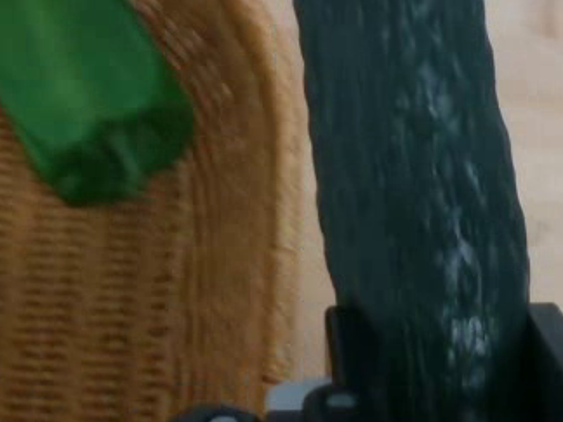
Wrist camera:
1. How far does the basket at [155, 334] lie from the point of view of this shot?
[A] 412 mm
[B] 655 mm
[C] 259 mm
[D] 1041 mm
A
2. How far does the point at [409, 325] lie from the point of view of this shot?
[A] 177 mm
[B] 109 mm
A
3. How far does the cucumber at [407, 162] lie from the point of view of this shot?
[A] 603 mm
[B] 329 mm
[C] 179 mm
C
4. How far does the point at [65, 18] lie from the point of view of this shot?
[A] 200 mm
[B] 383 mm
B
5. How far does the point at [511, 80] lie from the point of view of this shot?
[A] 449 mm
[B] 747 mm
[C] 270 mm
A
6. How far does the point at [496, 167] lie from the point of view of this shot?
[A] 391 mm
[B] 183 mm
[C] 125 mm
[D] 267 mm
B
